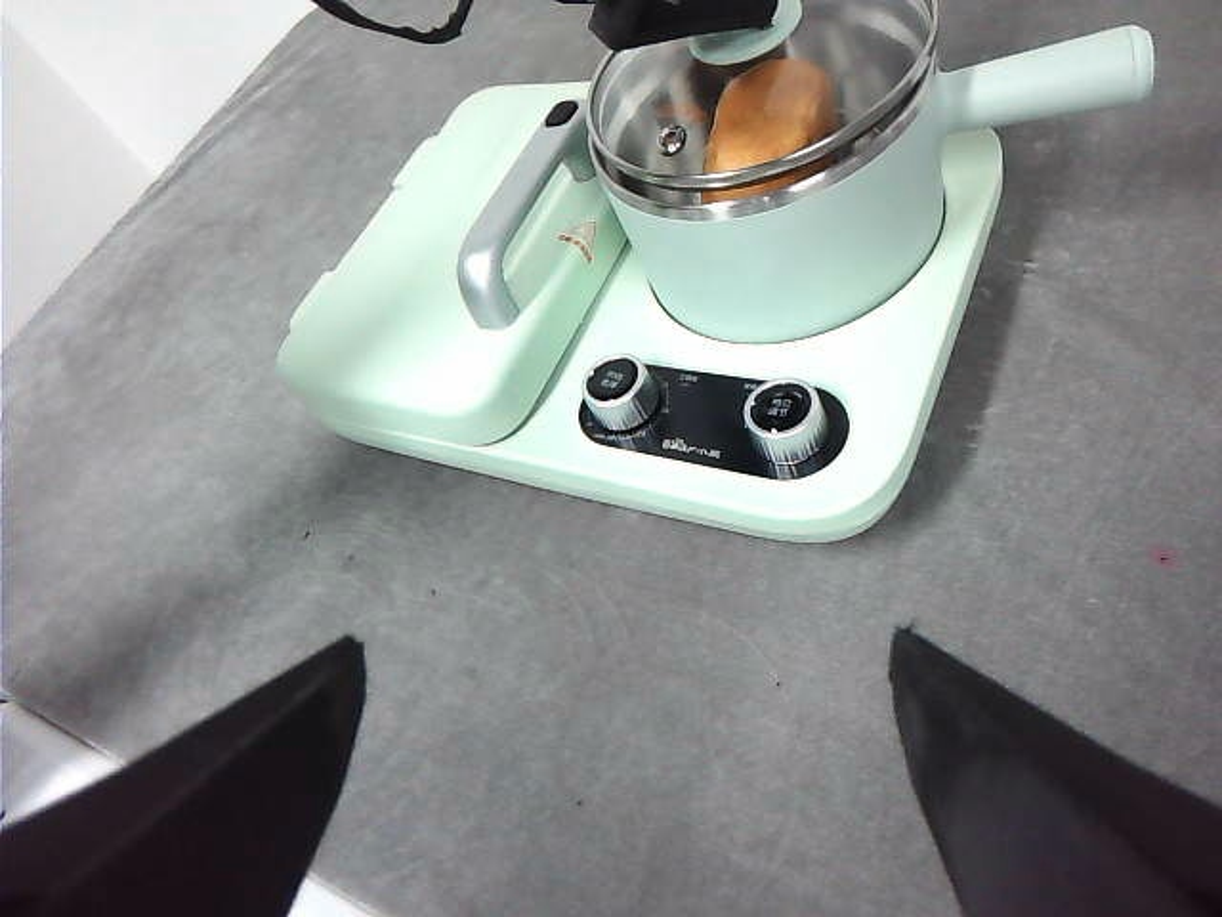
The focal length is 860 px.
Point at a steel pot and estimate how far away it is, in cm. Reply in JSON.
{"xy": [778, 266], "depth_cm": 36.9}
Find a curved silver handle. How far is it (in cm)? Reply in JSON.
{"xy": [558, 142], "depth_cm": 44.3}
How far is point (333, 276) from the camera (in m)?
0.523
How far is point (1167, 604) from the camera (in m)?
0.340
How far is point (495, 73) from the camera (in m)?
0.767
